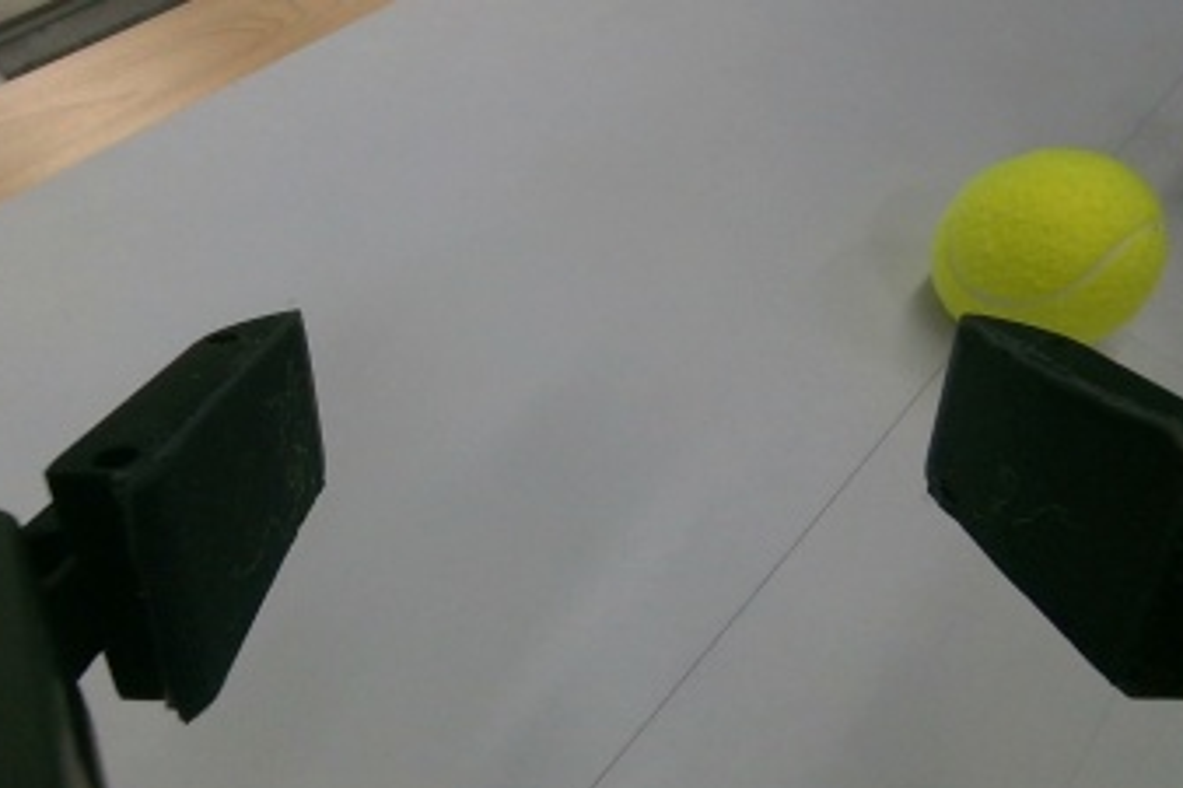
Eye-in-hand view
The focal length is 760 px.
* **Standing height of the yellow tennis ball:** 6.4 cm
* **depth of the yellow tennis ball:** 22.5 cm
